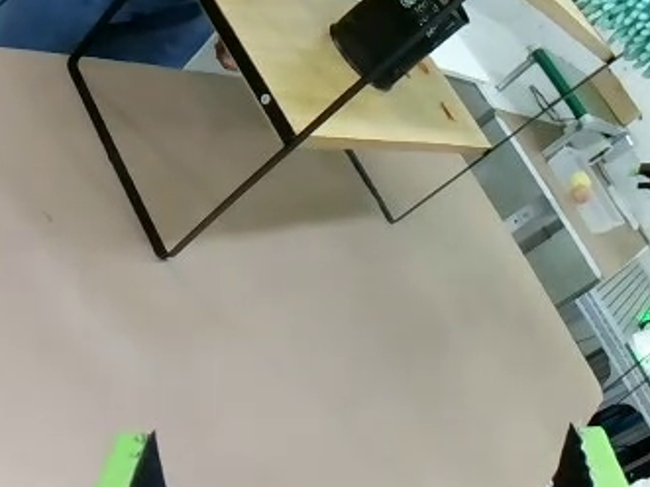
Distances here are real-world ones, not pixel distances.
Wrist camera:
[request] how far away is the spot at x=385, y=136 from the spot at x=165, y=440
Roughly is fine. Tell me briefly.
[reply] Approximately 31 centimetres.
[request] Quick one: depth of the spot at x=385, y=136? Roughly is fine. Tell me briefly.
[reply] I'd estimate 61 centimetres.
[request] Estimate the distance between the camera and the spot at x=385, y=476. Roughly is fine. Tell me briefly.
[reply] Somewhere near 62 centimetres.
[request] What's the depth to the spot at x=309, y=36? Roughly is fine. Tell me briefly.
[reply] That's 61 centimetres.
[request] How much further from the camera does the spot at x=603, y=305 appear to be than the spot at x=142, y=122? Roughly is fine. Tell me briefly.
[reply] 152 centimetres farther.
